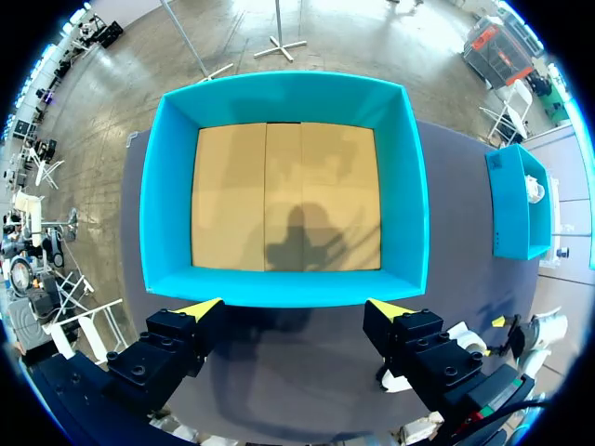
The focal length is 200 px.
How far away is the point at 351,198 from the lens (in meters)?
0.341

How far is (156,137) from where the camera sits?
0.698ft

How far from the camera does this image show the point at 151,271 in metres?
0.213

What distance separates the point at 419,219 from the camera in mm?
215

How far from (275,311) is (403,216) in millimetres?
275

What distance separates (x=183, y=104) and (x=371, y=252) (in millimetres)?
424

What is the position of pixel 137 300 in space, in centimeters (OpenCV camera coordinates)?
(-39.0, 18.0, 34.2)

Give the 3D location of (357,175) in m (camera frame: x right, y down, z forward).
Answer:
(0.114, -0.097, 0.341)

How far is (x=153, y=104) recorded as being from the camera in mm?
1020

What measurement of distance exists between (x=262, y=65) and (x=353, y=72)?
2.244ft

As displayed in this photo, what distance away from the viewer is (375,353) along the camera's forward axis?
345mm

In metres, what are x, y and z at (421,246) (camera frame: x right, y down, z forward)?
(0.158, 0.024, 0.210)

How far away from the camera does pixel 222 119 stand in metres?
0.313

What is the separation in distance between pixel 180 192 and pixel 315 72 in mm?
290

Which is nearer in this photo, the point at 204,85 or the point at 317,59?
the point at 204,85

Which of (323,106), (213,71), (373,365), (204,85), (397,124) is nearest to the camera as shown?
(204,85)

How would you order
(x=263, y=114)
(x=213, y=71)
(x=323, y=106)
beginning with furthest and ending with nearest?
(x=213, y=71) → (x=263, y=114) → (x=323, y=106)

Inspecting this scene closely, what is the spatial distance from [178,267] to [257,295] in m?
0.169

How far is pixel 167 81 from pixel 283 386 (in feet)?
6.601

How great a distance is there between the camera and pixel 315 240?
0.340m

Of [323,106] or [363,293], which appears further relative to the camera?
[323,106]

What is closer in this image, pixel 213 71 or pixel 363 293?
pixel 363 293

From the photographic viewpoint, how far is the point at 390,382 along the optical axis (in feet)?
1.060
